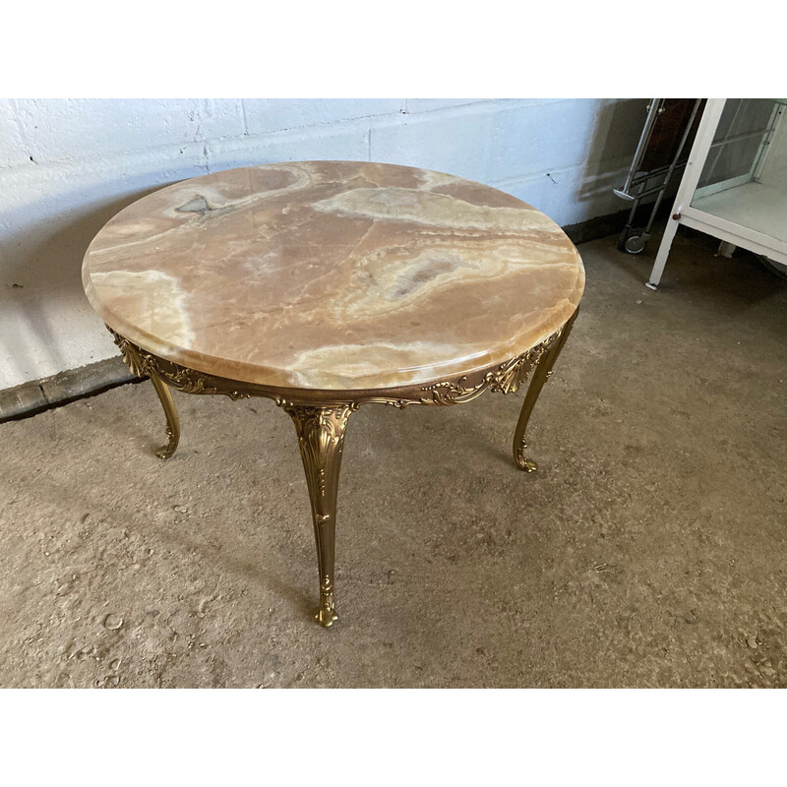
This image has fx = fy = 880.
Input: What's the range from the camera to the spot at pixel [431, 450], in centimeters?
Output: 179.1
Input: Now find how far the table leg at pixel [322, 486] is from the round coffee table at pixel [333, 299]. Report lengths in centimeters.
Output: 26.9
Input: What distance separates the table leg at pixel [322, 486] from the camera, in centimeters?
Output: 126.9
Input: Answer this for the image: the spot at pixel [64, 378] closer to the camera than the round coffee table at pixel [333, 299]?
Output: No.
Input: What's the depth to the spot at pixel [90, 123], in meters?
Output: 1.579
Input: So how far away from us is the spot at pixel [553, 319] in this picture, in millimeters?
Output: 1255
